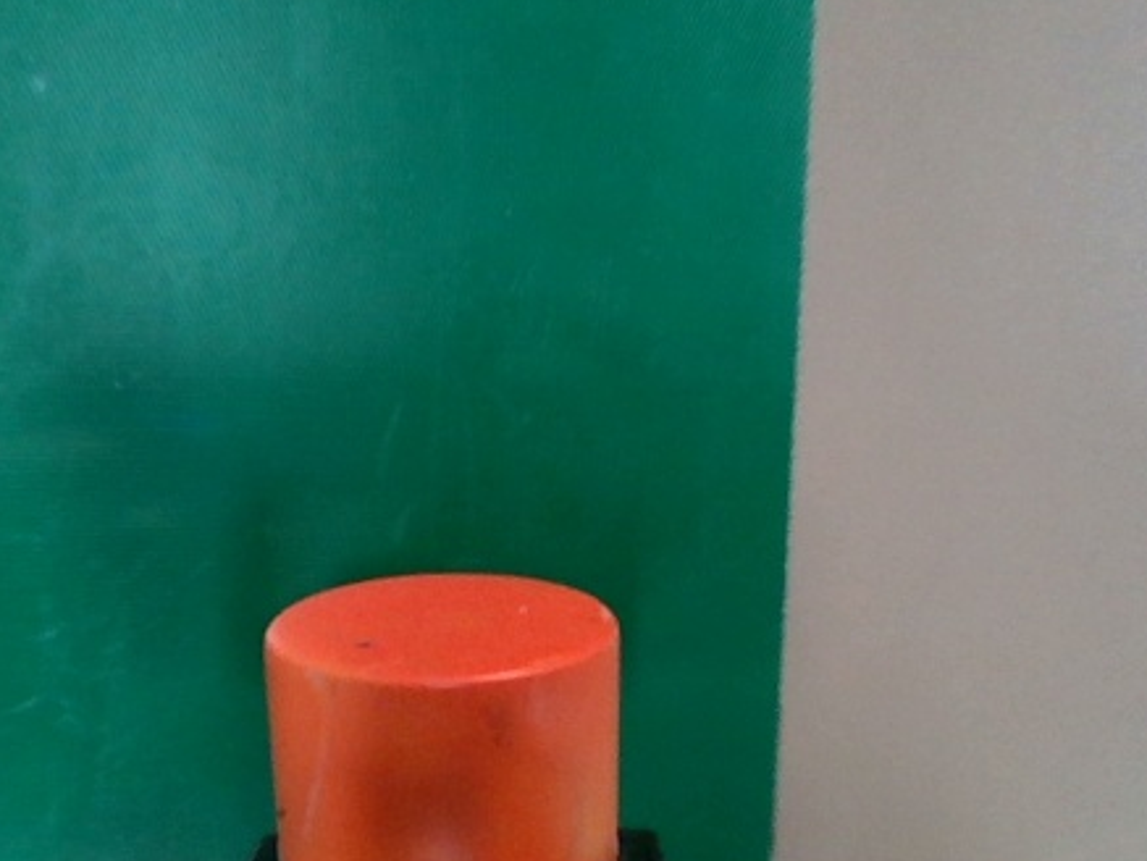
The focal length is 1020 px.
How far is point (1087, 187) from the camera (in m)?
0.28
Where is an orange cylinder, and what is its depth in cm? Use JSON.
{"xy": [442, 702], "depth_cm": 11.0}
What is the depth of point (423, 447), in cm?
16.7
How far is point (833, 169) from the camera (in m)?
0.27
